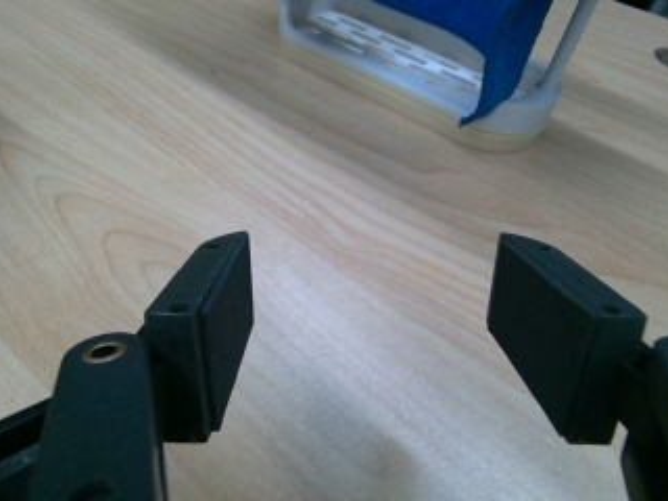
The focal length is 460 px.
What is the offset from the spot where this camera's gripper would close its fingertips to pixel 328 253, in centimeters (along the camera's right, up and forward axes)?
(-1.1, 0.5, 5.8)

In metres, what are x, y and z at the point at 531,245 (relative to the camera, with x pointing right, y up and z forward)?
(0.042, 0.001, 0.096)

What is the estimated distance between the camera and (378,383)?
13.8 cm

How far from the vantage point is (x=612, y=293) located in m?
0.076

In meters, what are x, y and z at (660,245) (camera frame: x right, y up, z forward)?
(0.141, 0.002, 0.194)

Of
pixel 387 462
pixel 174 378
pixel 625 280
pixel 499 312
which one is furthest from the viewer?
pixel 625 280

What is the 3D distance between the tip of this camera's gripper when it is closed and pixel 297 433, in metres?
0.050

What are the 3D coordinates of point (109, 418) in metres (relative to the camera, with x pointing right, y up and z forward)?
(-0.027, -0.020, 0.054)

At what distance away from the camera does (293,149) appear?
0.687 ft

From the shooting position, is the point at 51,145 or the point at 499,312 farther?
the point at 51,145

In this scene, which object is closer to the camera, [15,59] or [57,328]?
[57,328]

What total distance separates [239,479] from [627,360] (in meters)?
0.094

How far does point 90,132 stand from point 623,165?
0.259 meters

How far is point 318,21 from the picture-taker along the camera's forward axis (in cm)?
26.3

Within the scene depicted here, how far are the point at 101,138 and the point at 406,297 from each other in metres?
0.150

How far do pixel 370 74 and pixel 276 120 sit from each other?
0.186ft

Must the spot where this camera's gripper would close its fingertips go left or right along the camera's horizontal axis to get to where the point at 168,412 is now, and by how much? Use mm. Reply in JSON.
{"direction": "left", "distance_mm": 36}

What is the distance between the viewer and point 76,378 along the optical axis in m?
0.061

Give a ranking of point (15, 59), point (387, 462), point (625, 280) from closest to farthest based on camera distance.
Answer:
point (387, 462) → point (625, 280) → point (15, 59)

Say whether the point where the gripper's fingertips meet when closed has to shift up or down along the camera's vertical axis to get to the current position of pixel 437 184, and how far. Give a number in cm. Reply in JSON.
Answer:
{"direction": "up", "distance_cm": 3.6}

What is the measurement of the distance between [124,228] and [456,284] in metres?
0.124

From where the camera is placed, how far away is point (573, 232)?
192 mm

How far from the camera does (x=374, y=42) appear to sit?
0.834ft

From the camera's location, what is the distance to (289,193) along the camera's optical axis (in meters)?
0.189

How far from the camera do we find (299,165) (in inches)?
7.94

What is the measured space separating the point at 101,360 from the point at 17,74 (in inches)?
9.03

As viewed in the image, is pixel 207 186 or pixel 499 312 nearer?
pixel 499 312
